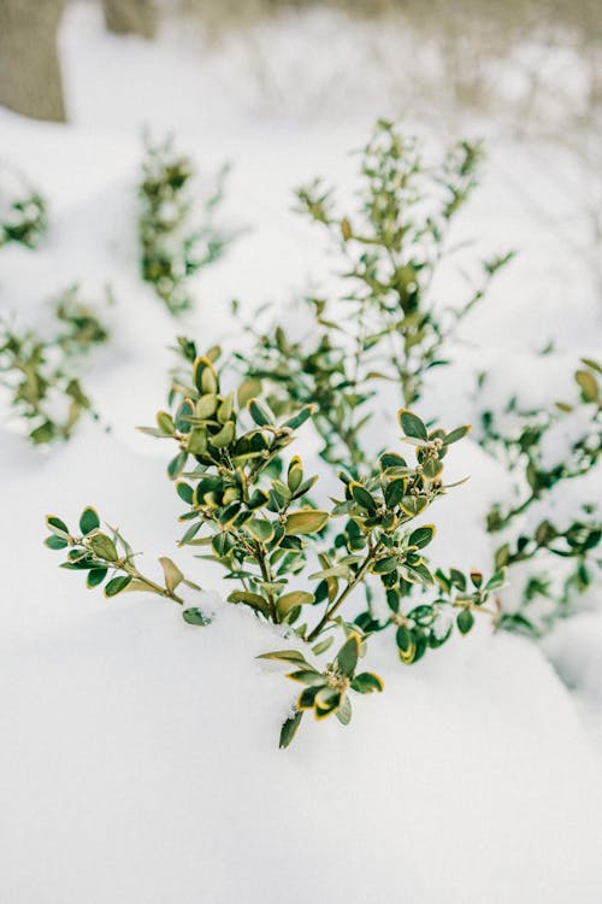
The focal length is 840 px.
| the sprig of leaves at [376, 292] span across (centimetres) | 9.9 |
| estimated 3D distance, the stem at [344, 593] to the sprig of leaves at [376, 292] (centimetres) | 15.2 |
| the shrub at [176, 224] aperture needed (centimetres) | 7.0 |
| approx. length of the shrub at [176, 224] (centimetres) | 14.0 |
